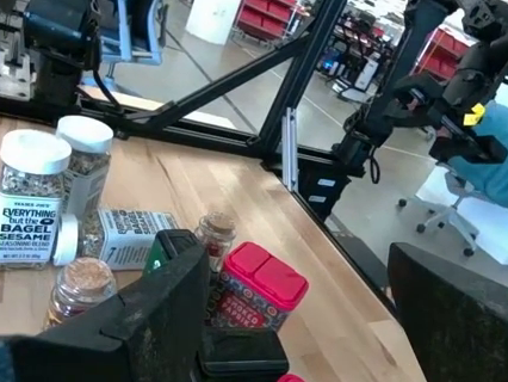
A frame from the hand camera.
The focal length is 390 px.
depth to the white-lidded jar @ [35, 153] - 0.27 m
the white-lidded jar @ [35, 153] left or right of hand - left
